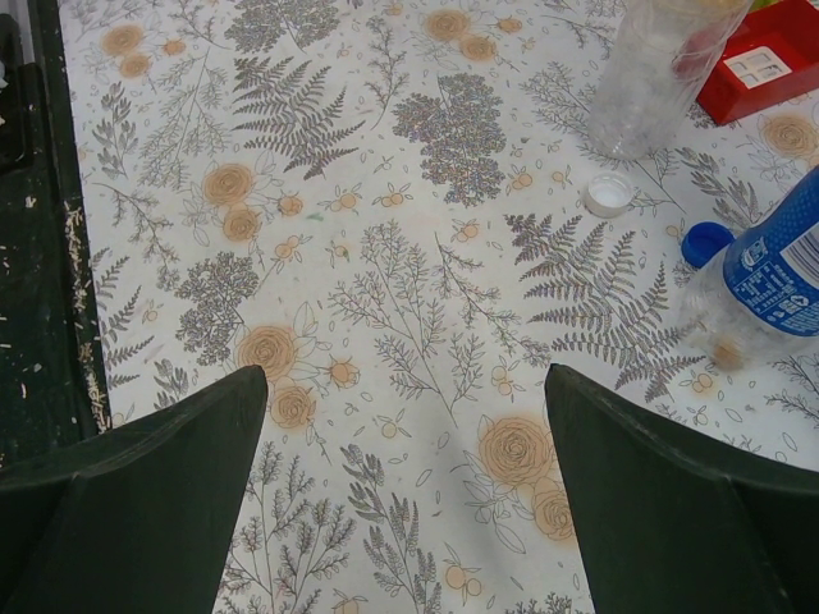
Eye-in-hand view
**Is the claim 'the blue-labelled bottle at (769, 275) is nearer the camera than the loose white cap at (608, 196)' true?**
yes

**Sweeping across the image from its left edge, which of the loose white cap at (608, 196) or the blue-labelled bottle at (769, 275) would the gripper draw level with first?**
the loose white cap

**When the blue-labelled bottle at (769, 275) is dragged toward the photo's centre, which side of it trails, left or right?**
right

**Turning the photo 90 degrees so its right edge becomes the bottom, would the loose white cap at (608, 196) be below or above the gripper?**
below

